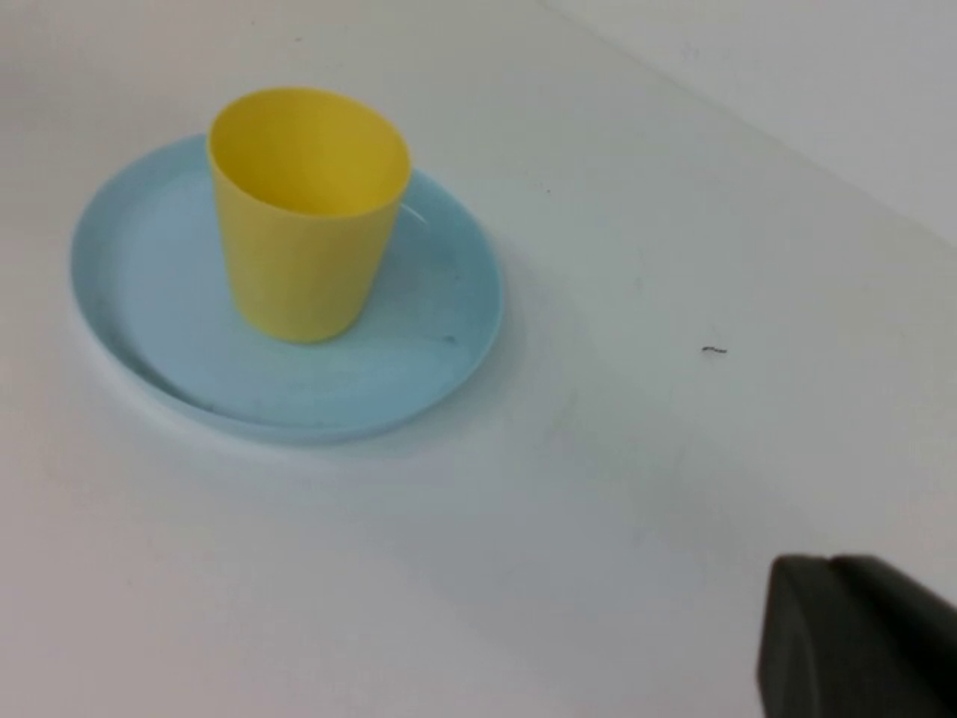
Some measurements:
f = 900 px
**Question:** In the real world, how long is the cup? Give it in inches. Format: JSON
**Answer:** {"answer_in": 4.2}

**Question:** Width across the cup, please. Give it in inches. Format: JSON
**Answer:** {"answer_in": 2.8}

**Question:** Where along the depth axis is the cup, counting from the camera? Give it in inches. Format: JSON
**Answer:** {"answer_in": 16.0}

